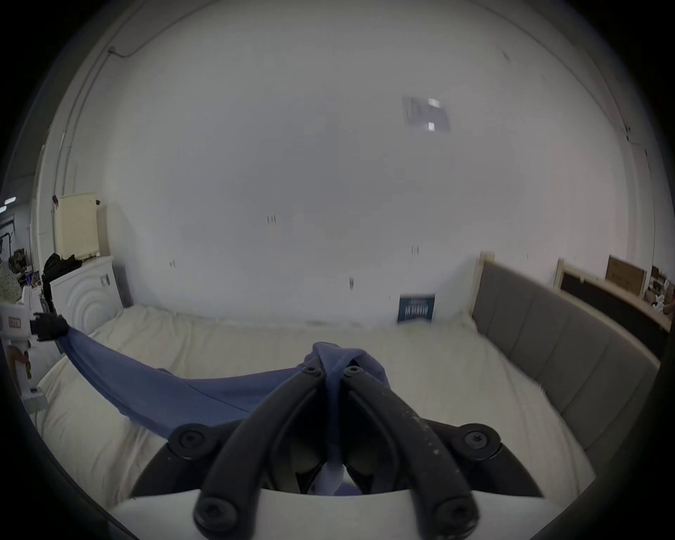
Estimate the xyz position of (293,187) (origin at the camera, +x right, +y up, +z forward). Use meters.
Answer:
(-0.175, 0.333, 0.743)

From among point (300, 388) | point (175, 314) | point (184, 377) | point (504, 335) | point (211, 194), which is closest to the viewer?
point (300, 388)

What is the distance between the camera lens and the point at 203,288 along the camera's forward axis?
0.866 m

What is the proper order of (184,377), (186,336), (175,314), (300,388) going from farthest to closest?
(175,314) → (186,336) → (184,377) → (300,388)

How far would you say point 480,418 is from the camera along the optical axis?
0.314 m

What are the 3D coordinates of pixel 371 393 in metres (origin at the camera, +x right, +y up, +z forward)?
(0.014, -0.051, 0.071)

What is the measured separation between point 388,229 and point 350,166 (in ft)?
0.969

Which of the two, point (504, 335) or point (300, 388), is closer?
point (300, 388)

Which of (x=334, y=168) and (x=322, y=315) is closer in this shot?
(x=334, y=168)

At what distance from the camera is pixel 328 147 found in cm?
69.8

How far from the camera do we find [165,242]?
0.811m

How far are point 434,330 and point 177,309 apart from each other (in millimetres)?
1356

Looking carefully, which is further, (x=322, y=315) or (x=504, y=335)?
(x=322, y=315)

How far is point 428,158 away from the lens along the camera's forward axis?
698mm

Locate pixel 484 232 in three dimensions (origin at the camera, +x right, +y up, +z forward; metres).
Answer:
(0.693, 0.181, 0.768)

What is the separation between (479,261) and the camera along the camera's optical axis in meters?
0.761

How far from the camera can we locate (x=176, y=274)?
85.7 cm

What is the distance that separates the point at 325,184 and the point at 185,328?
885 mm

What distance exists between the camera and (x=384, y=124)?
0.665m

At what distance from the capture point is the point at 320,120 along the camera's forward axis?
66.4 cm

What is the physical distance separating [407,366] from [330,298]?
1.430 ft

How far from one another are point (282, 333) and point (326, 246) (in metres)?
0.398

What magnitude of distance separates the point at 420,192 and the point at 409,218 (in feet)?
0.394
